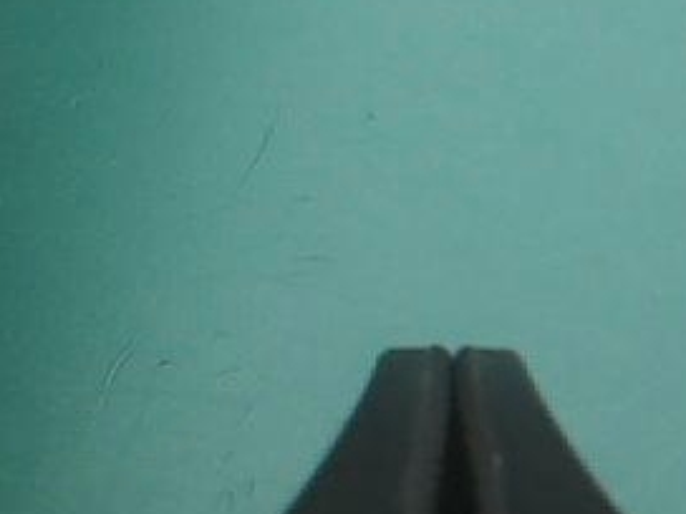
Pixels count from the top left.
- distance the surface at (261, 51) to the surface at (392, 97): 5.0 cm.
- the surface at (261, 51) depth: 44.0 cm.
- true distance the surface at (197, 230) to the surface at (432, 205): 7.9 cm.
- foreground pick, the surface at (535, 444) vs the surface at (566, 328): The surface at (535, 444).
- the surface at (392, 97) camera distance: 43.5 cm.
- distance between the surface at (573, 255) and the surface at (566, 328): 2.5 cm.
